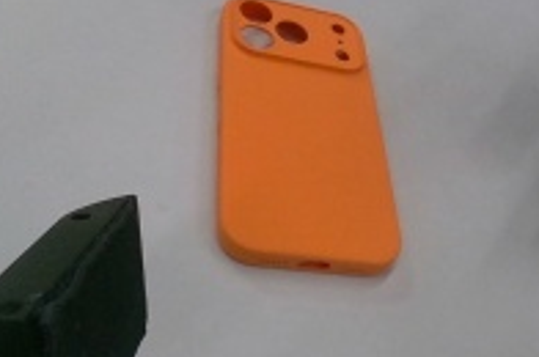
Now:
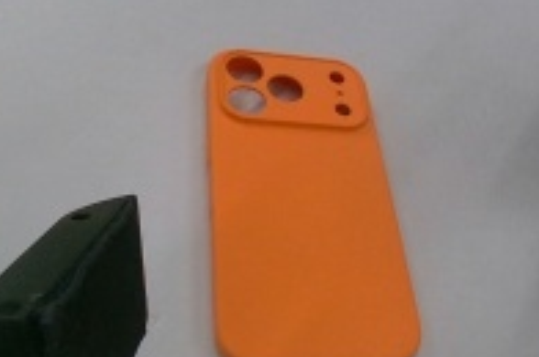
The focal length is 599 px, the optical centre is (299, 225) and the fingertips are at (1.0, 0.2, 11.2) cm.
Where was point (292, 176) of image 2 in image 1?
[294, 103]
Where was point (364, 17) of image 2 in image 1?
out of view
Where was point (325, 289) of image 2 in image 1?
[318, 197]
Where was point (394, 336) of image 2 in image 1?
[377, 241]
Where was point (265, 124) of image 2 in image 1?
[272, 59]
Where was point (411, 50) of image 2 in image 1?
[405, 17]
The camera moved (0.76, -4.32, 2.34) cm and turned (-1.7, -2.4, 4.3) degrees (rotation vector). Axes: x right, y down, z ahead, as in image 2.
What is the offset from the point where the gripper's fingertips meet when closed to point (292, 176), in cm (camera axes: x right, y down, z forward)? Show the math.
In image 1: (294, 103)
Lens distortion: small
Corrected for the turn = (294, 103) rotated by (1.7, 2.4, -4.3) degrees = (309, 84)
Shift in y = 84 − 176 = -92 px
Pixels from centre = 84 − 225 = -141 px
Depth = (focal length × move down − pixels from centre × move ahead) / shift = (599 × (-4.32) − (-141) × 2.34) / (-92) = (-2587.68 − (-329.94)) / (-92) = -2257.74 / (-92) = 24.5 cm
Right of the camera = (x − centre x) × depth / focal length = (292 − 299) × 24.5 / 599 = -0.3 cm
Down from the camera = (y − centre y) × depth / focal length = (176 − 225) × 24.5 / 599 = -2.0 cm
Offset = (right, down, depth) − fingertips = (-0.3, -2.0, 24.5) − (1.0, 0.2, 11.2) = (-1.3, -2.2, 13.3) cm
Would the fingertips close on that exact spot? no
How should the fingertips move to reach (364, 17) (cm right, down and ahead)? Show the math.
In image 1: out of view, so can't triangulate
Estimated depth ≈ 32.9 cm
Right of the camera = (x − centre x) × depth / focal length = (364 − 299) × 32.9 / 599 = 3.6 cm
Down from the camera = (y − centre y) × depth / focal length = (17 − 225) × 32.9 / 599 = -11.4 cm
Offset = (right, down, depth) − fingertips = (3.6, -11.4, 32.9) − (1.0, 0.2, 11.2) = (2.6, -11.6, 21.7) cm
Would the fingertips close on that exact spot? no
